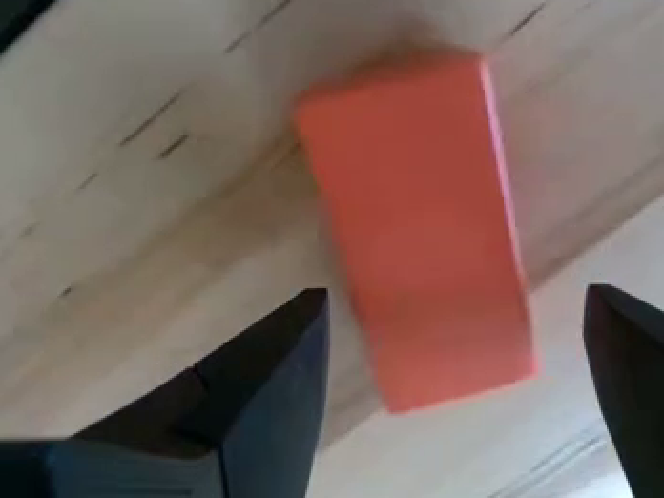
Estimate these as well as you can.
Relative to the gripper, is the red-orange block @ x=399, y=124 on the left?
yes

